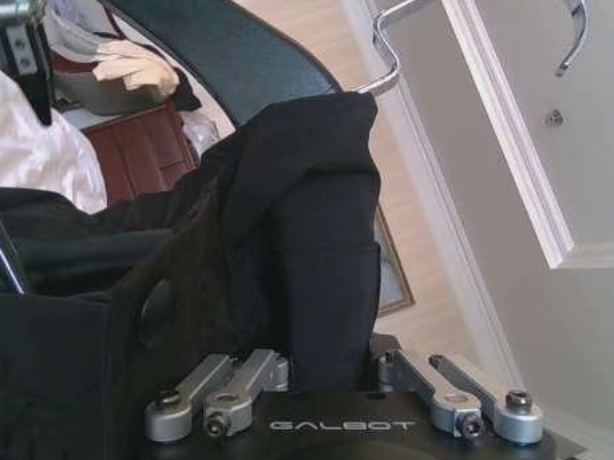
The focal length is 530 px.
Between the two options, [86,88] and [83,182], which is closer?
[83,182]

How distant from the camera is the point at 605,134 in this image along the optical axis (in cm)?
228.1

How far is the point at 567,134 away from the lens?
2.526m

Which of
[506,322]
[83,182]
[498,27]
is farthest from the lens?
[506,322]

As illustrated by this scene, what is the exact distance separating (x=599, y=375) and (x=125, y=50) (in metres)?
3.152

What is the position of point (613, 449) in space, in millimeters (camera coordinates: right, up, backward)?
(1612, -1160, -2768)

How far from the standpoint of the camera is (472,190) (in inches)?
135.54

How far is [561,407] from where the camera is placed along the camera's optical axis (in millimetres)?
3324

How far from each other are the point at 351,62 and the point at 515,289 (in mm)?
2005

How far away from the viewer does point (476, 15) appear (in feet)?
9.477

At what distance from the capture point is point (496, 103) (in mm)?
2916

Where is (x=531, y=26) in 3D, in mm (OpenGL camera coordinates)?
(1072, 976, -2494)

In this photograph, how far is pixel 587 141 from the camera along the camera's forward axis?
240.7 cm

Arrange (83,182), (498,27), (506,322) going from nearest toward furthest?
(83,182)
(498,27)
(506,322)

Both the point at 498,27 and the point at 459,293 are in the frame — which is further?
the point at 459,293

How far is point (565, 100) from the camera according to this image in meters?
2.450

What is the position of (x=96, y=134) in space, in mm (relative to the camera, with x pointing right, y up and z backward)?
(-1288, 587, -3175)

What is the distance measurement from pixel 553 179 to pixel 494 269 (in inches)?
37.27

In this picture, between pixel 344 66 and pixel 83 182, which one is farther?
pixel 344 66

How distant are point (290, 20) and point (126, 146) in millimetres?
1614

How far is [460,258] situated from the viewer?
151.01 inches

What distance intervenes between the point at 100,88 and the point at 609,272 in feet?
9.614

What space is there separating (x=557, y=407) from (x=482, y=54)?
7.387 ft
